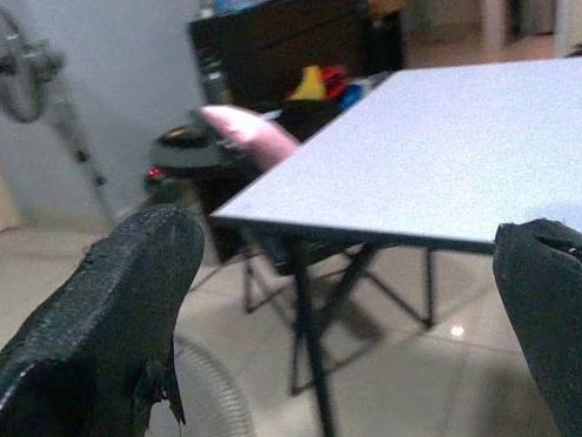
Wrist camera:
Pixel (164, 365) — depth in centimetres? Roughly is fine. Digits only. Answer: 8
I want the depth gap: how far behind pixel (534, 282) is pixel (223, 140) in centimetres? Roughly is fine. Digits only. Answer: 91
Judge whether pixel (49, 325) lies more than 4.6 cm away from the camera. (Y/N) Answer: Y.
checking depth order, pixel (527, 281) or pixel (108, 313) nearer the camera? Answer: pixel (108, 313)
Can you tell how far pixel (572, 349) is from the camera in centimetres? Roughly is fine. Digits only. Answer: 7
